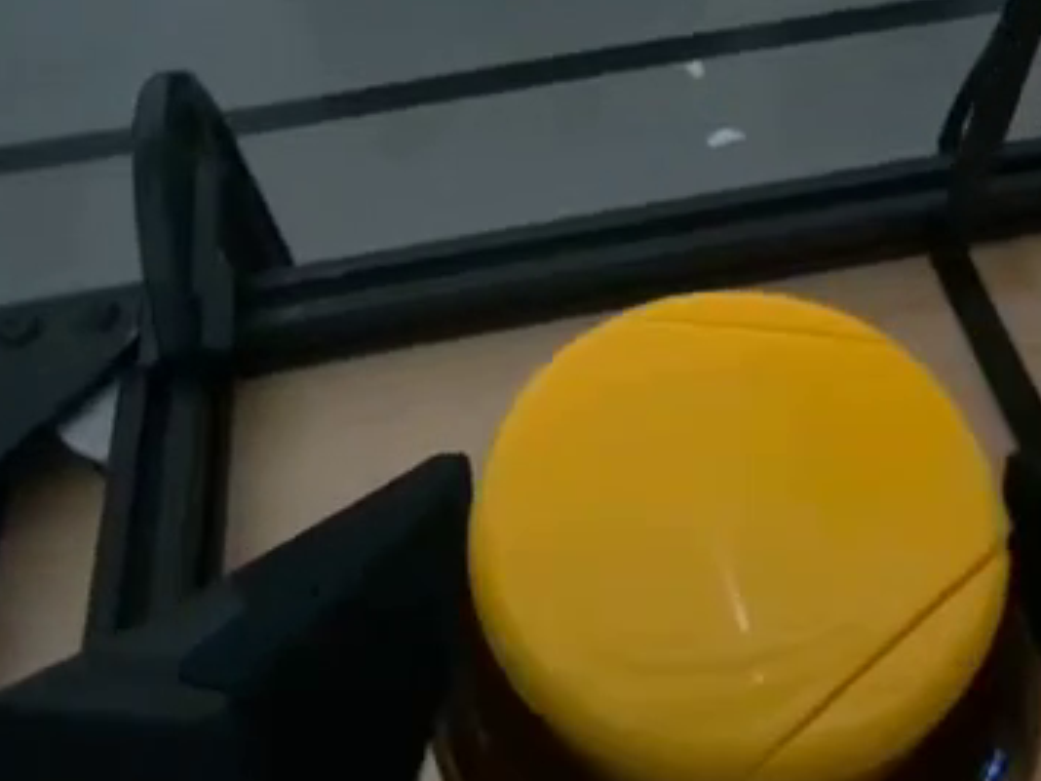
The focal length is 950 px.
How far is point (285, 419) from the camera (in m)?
0.249
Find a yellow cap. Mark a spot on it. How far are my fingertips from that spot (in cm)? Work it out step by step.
Where the fingertips would meet: pixel (741, 502), depth ≈ 11.0 cm
Yellow cap: pixel (741, 563), depth ≈ 8.2 cm
Ahead = object depth − fingertip depth = 8.2 − 11.0 = -2.8 cm
Right of the fingertips ≈ -0.3 cm
Down from the fingertips ≈ 0.1 cm
Straight-line distance = √(ahead² + right² + down²) = √((-2.8)² + (-0.3)² + 0.1²) = 2.8 cm
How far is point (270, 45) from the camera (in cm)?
167.0
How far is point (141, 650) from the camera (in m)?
0.063
